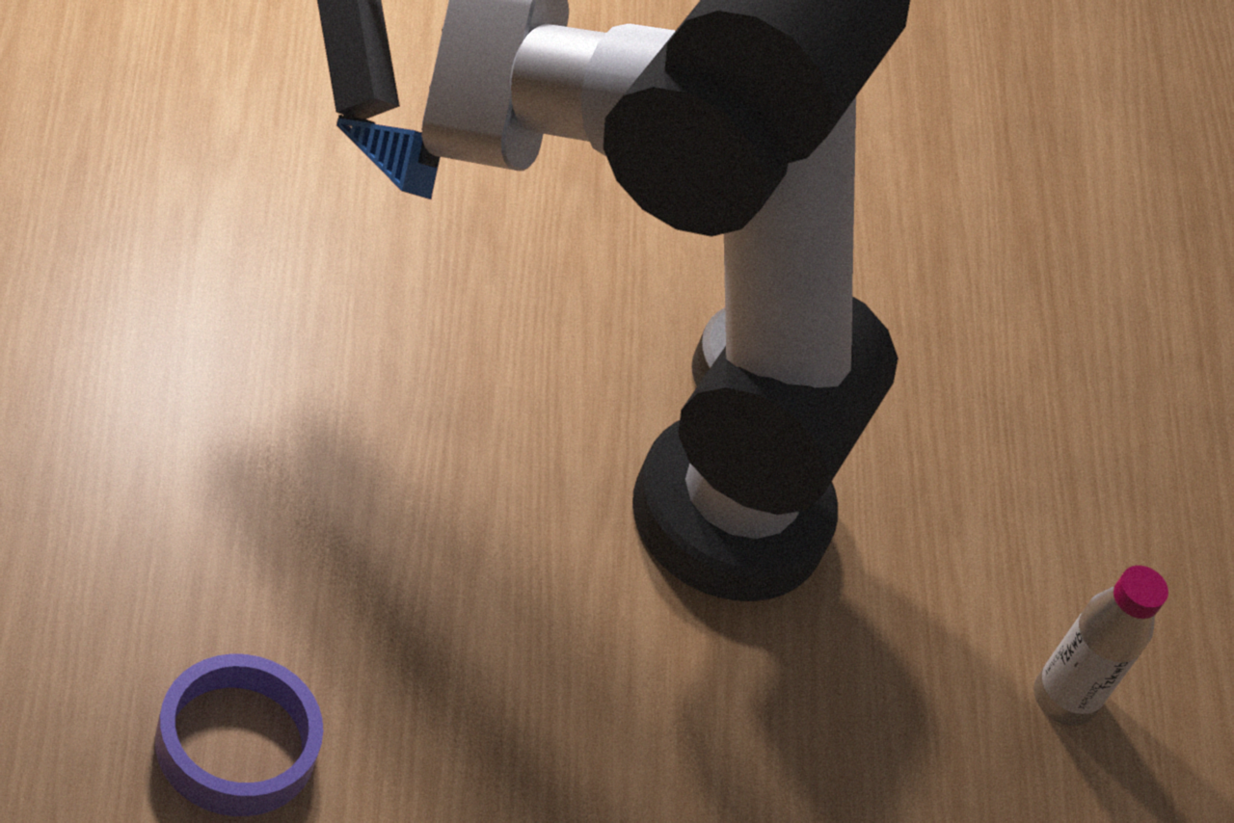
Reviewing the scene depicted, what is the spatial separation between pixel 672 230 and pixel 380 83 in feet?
1.10

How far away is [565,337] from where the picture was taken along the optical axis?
185.7 centimetres

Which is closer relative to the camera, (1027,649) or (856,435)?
(856,435)

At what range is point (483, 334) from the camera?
184.1cm

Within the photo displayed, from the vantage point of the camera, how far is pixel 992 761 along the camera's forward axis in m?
1.74

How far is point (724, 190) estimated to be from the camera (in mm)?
1515

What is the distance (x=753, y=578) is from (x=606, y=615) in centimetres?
9.3

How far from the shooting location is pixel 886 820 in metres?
1.69

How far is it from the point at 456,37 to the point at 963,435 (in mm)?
484

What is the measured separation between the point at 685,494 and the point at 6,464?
414 mm

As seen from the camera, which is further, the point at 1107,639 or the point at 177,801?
the point at 1107,639

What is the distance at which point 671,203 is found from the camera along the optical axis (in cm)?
154.0

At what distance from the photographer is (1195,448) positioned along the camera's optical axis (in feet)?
6.36

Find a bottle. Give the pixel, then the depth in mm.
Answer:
[1101, 647], 1705 mm

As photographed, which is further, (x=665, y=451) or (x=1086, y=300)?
(x=1086, y=300)

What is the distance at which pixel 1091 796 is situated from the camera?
5.715 ft

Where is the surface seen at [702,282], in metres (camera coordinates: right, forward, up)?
(0.058, 1.916, 0.087)

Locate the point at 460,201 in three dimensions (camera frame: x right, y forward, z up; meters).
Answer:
(-0.106, 1.905, 0.141)
